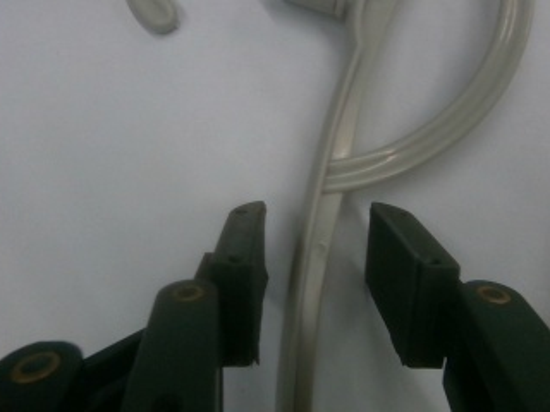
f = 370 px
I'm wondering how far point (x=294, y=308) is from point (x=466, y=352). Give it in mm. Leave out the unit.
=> 51
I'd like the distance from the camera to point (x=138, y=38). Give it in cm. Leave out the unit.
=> 12.9
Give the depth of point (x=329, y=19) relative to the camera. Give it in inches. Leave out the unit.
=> 5.0
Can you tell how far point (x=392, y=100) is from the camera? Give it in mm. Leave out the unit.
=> 120
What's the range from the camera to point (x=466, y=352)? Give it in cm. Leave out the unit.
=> 6.2
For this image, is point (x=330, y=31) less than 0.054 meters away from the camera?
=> no
